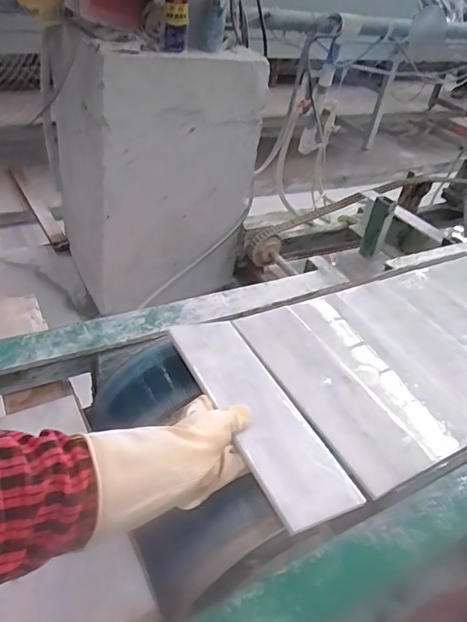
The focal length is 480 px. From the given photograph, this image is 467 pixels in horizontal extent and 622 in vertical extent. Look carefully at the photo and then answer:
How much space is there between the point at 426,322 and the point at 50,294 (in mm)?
1501

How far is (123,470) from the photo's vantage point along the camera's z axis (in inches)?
15.21

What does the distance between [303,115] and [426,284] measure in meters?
1.70

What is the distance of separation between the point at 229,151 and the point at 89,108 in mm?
455

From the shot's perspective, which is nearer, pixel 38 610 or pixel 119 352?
pixel 119 352

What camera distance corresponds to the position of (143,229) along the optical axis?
5.198ft

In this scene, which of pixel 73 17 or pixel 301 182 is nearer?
pixel 73 17

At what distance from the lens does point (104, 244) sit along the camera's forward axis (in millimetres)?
1622

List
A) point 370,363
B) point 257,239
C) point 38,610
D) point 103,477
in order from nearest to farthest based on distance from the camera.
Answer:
point 103,477
point 370,363
point 38,610
point 257,239

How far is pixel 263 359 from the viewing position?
66.5cm

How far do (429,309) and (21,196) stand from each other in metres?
2.06

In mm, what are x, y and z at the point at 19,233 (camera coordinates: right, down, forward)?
(-1031, -373, 2226)

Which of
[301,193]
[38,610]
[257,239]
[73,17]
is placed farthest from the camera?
[301,193]

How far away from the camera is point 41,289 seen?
6.170ft

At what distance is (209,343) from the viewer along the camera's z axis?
0.66 m

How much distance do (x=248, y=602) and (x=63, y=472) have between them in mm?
230

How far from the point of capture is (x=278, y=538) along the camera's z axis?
21.33 inches

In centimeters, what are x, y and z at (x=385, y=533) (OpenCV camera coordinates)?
(16.2, 23.6, 53.0)

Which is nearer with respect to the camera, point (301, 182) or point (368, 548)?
point (368, 548)

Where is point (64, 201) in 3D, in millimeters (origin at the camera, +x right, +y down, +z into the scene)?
(-610, -396, 1674)

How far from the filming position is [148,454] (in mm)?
411

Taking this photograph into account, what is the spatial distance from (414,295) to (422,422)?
277 millimetres

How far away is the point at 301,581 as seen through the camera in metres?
0.48
